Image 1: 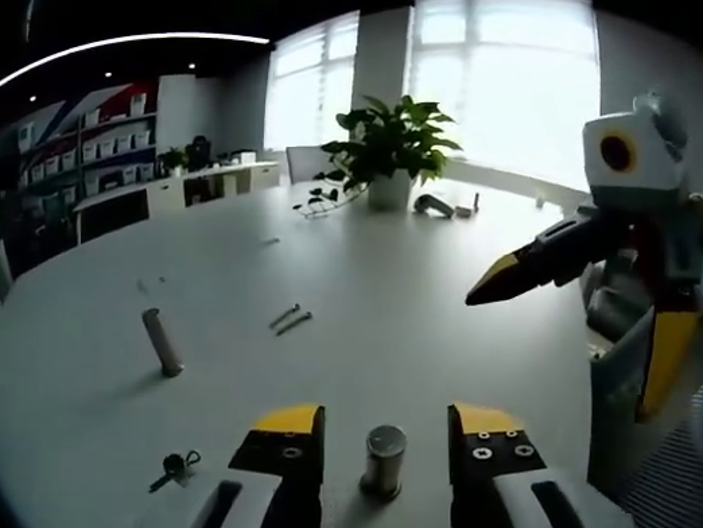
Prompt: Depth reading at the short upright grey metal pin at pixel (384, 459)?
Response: Its depth is about 0.11 metres.

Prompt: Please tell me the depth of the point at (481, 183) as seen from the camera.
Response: Looks like 2.19 metres.

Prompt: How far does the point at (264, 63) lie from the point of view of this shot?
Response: Approximately 3.51 metres.

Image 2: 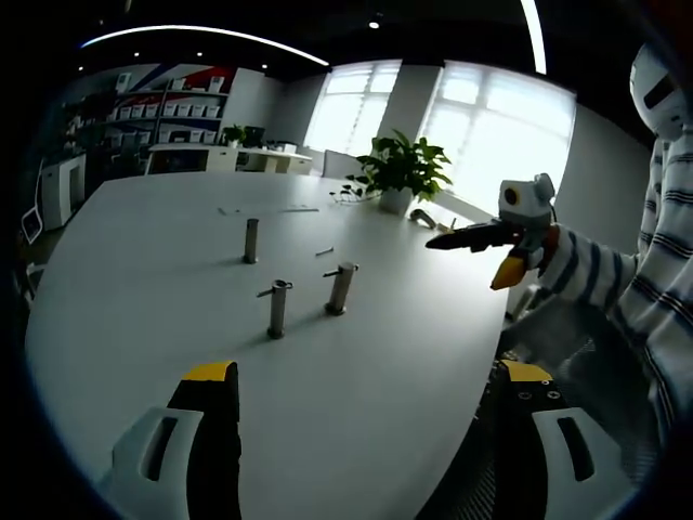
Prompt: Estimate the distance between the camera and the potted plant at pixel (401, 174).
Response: Looks like 0.85 metres.

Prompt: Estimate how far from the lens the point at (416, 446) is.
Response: Estimated at 0.15 metres.

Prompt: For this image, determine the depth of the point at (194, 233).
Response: That's 0.33 metres.

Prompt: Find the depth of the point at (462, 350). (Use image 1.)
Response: Maybe 0.27 metres.

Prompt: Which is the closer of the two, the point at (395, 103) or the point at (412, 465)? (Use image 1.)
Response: The point at (412, 465) is nearer the lens.

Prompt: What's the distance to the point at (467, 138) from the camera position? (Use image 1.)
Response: That's 2.17 metres.

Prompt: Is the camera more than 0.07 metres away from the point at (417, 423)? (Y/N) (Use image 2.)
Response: Y

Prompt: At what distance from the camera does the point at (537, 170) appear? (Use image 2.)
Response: It's roughly 1.74 metres from the lens.

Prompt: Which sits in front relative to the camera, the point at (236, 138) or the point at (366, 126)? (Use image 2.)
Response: Going with the point at (236, 138).

